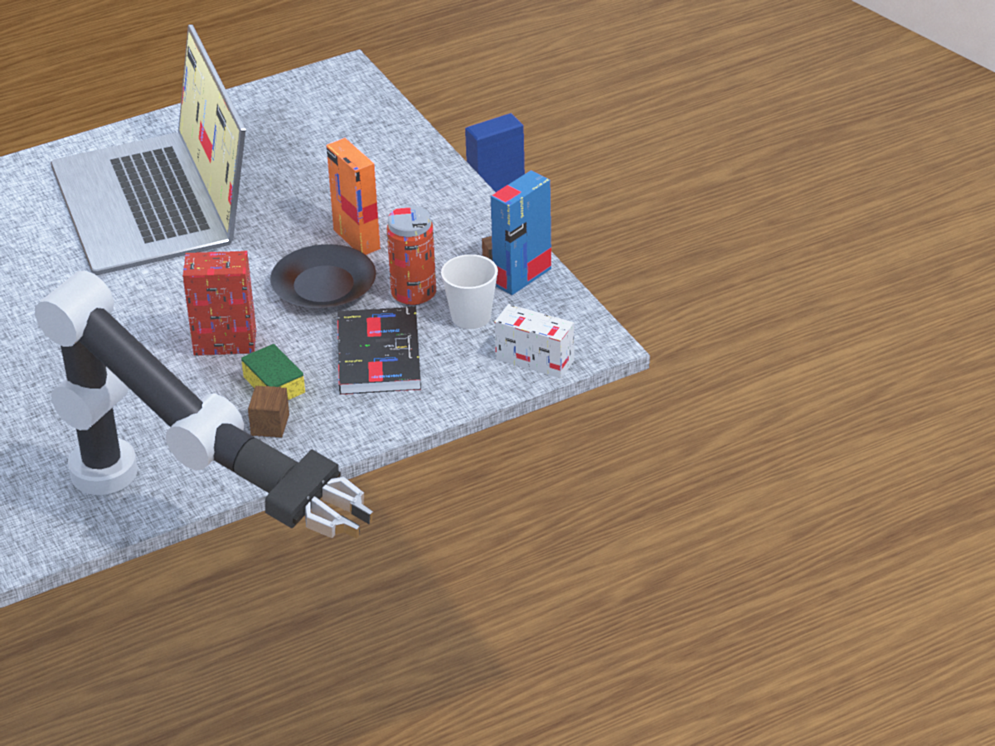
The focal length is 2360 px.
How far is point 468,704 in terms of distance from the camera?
171.50 inches

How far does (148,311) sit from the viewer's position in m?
3.77

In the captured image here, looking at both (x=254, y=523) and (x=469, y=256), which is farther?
(x=254, y=523)

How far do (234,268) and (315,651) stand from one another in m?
1.12

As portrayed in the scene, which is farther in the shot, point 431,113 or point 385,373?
point 431,113

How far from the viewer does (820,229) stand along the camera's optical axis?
547.3 cm

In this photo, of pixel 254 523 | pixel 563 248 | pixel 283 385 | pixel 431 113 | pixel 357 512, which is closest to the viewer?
pixel 357 512

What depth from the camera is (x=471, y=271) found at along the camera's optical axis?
146.57 inches

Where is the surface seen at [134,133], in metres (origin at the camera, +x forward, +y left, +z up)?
(4.165, 0.640, 0.422)

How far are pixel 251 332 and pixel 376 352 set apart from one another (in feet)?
0.64

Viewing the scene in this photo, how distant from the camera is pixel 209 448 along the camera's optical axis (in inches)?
127.13

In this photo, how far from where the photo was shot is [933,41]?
609.3 cm

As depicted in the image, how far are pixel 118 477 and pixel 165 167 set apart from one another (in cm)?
81.3

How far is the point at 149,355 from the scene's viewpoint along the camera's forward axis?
3.26 meters

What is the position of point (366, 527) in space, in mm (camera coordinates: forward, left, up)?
(4733, 264, -310)

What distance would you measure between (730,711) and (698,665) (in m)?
0.13

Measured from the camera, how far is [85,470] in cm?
342.4
